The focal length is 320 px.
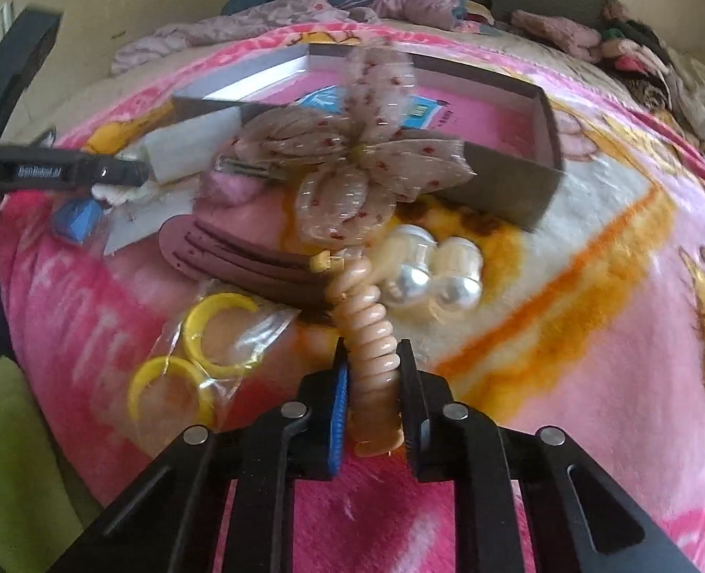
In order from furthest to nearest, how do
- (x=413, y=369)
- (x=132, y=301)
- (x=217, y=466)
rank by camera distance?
(x=132, y=301) > (x=413, y=369) > (x=217, y=466)

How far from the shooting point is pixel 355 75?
0.129 metres

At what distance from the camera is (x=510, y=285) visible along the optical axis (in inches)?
5.61

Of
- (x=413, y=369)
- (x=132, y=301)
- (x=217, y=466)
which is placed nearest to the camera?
(x=217, y=466)

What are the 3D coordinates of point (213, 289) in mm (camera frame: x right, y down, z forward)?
(-64, 2, 138)

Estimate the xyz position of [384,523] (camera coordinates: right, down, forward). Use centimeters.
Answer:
(0.9, 8.2, 8.8)

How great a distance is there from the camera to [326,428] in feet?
0.249

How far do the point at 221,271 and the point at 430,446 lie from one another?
11.7 centimetres

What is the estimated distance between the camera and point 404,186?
14.5 cm

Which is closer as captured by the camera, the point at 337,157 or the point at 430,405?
the point at 430,405

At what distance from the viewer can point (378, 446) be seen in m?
0.099

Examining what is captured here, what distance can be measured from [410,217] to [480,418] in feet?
0.387

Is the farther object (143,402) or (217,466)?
(143,402)

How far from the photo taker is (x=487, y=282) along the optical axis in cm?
14.5

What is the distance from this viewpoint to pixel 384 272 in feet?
0.406

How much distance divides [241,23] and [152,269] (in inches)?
40.86

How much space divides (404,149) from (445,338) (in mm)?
87

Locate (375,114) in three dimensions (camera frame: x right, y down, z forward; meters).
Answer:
(0.010, -0.081, 0.134)

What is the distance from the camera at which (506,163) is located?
0.140m

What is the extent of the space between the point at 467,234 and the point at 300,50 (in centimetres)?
34.5

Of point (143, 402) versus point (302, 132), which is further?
point (302, 132)

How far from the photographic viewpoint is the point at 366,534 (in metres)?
0.086

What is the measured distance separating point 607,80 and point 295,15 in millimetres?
1086
